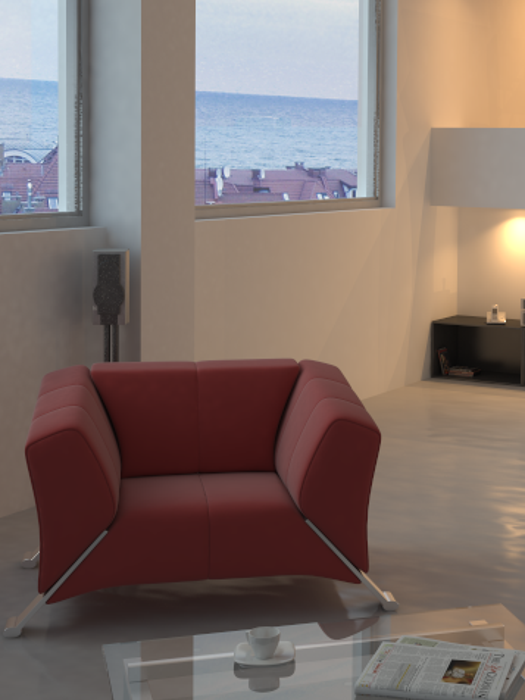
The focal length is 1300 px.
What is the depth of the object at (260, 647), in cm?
326.1
